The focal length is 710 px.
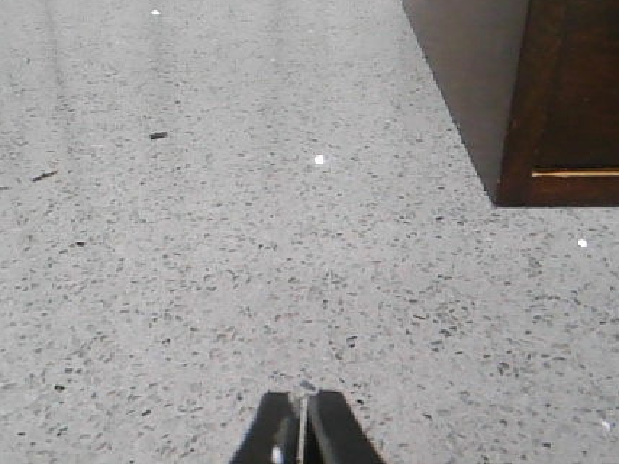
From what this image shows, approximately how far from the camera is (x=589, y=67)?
232mm

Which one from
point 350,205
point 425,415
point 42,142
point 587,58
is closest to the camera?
point 425,415

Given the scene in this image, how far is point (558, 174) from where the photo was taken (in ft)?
0.827

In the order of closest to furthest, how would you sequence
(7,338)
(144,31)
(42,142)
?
(7,338) < (42,142) < (144,31)

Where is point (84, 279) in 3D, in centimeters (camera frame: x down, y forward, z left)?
(1.5, 23.1, 7.3)

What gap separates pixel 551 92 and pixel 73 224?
0.172 meters

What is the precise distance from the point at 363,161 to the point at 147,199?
0.090 meters

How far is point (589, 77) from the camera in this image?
0.234 m

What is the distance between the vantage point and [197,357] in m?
0.201

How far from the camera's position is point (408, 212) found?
0.864 feet

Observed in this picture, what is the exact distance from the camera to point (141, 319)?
0.215 meters

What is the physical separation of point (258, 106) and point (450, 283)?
0.156 m

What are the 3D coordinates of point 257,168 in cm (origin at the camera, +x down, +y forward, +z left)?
(-2.6, 29.2, 2.1)

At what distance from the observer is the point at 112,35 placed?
17.12 inches

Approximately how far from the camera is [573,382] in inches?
7.61

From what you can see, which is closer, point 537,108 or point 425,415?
point 425,415

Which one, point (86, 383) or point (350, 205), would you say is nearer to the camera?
point (86, 383)

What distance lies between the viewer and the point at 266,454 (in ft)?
0.295

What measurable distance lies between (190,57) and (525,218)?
0.225 m

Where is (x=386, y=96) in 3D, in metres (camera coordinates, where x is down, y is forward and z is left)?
(-0.067, 0.356, -0.038)

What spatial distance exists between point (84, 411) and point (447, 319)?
10.5cm

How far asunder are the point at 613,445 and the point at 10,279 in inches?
7.22
